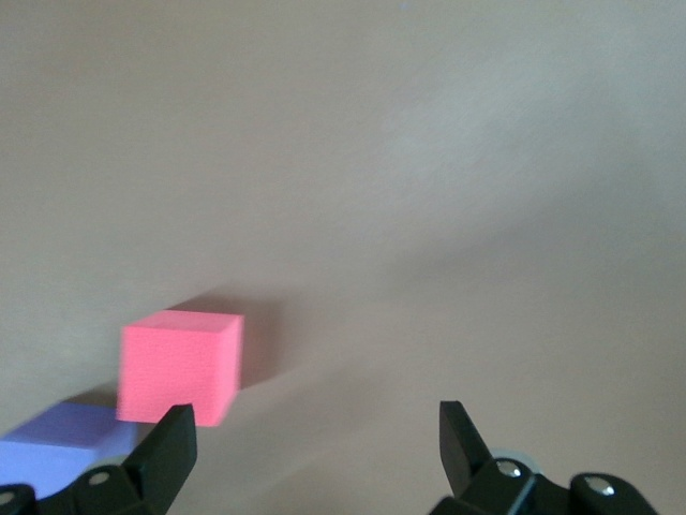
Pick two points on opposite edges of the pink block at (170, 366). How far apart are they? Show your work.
Physical span ≈ 8.0 cm
Opposite edges: (121, 363), (239, 371)
Span in the image = √((239 - 121)² + (371 - 363)²) = 118 px
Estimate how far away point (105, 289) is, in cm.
31.2
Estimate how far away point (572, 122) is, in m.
0.315
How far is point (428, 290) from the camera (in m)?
0.319
